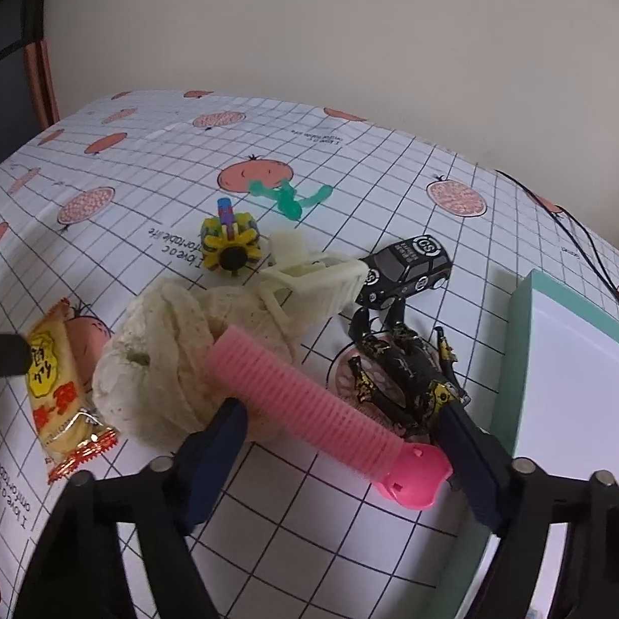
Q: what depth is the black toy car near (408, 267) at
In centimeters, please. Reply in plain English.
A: From the viewpoint of this photo, the black toy car near (408, 267) is 17.6 centimeters away.
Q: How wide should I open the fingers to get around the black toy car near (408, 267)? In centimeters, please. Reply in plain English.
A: A grasp on the black toy car near (408, 267) requires a jaw opening of about 3.3 centimeters.
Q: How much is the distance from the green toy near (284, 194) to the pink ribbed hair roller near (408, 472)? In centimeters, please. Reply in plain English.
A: The Euclidean distance from the green toy near (284, 194) to the pink ribbed hair roller near (408, 472) measures 20.4 centimeters.
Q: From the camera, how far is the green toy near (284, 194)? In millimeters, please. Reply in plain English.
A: Measured from the camera, the green toy near (284, 194) is 222 millimeters away.
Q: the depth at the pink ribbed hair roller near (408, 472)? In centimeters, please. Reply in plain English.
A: Seen from the camera, the pink ribbed hair roller near (408, 472) lies at a depth of 10.8 centimeters.
